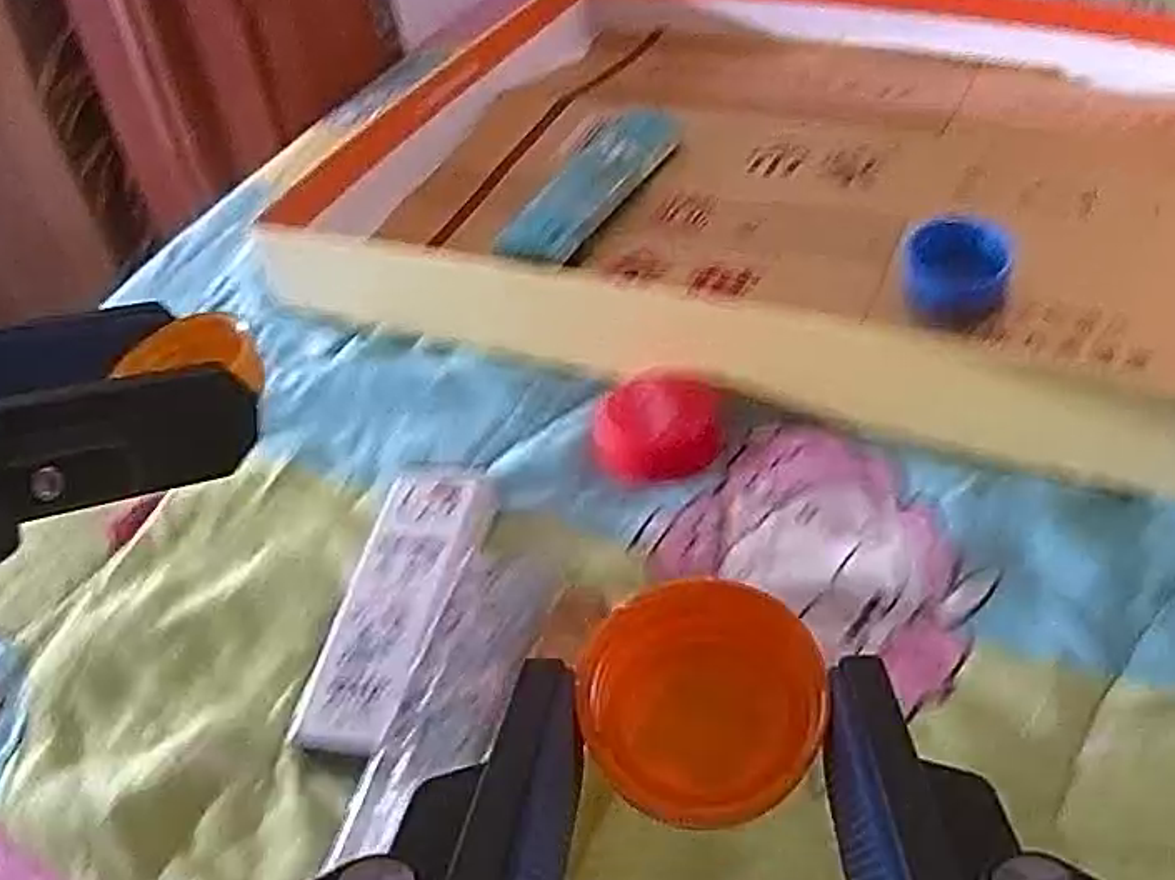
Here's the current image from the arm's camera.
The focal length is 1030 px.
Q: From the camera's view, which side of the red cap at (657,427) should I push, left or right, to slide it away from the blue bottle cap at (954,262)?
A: right
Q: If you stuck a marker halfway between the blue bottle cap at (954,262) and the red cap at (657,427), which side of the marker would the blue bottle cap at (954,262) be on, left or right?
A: right
